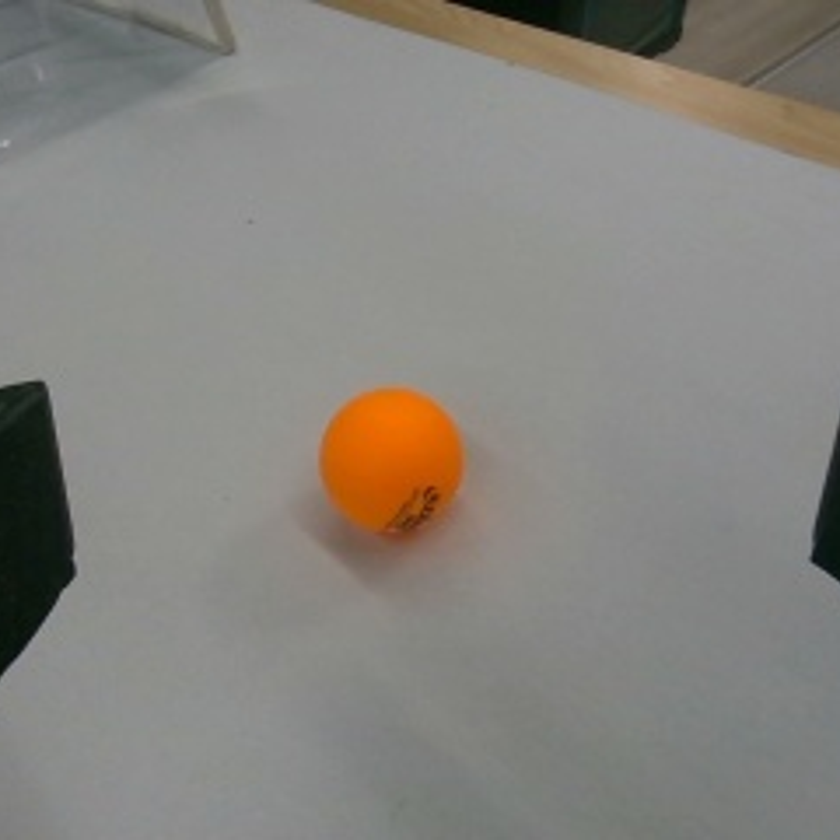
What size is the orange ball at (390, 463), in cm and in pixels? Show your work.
Physical span: about 3.9 cm
Edge pixels: (390, 390), (390, 533)
Apparent span = 533 - 390 = 143 px
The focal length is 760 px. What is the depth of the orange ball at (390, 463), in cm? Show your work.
Depth = focal length * physical span / apparent span = 760 * 3.9 / 143 = 20.7 cm
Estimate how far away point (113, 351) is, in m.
0.279
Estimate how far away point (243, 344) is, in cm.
27.9
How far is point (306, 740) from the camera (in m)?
0.181
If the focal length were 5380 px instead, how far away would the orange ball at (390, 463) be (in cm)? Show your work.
Depth = focal length * physical span / apparent span = 5380 * 3.9 / 143 = 146.7 cm
